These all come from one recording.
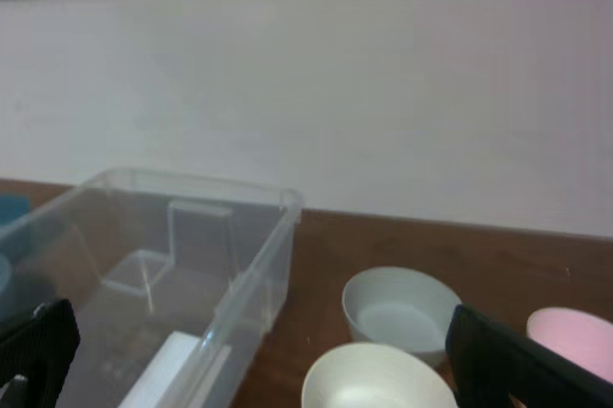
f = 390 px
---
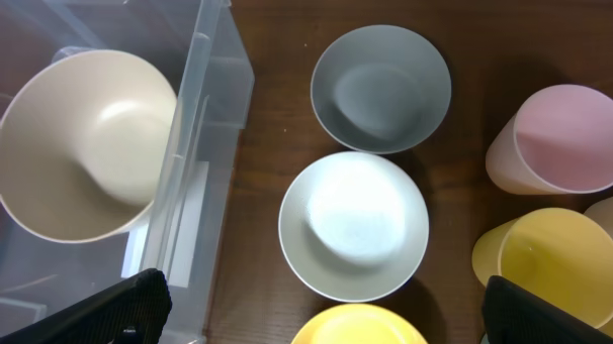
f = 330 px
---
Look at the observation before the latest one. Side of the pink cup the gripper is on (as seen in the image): left
